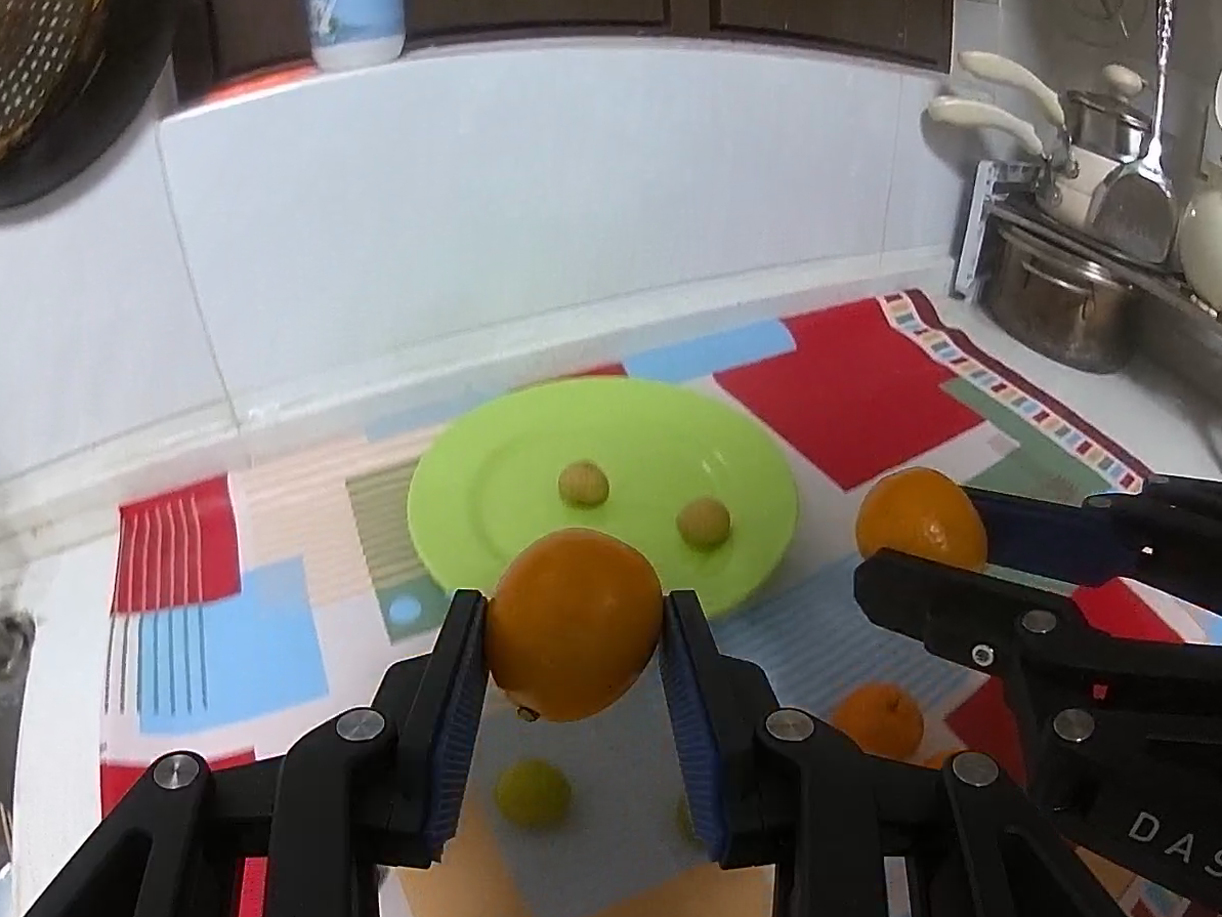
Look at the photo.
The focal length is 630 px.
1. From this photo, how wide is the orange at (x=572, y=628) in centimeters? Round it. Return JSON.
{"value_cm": 3}
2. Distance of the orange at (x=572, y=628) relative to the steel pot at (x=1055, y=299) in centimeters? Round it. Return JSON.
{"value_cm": 62}
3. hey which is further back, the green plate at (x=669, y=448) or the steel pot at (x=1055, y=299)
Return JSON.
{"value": "steel pot"}
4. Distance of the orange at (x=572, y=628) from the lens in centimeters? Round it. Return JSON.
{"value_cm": 10}
